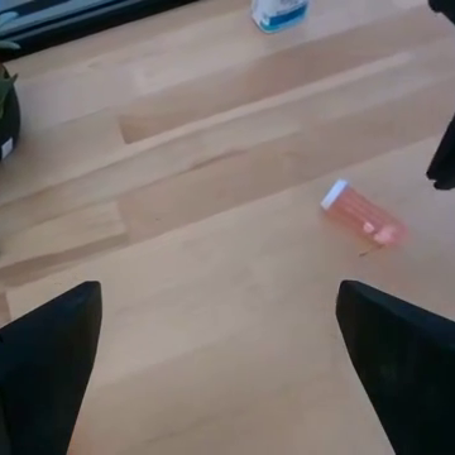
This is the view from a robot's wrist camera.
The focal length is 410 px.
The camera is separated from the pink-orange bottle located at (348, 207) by 33 cm.
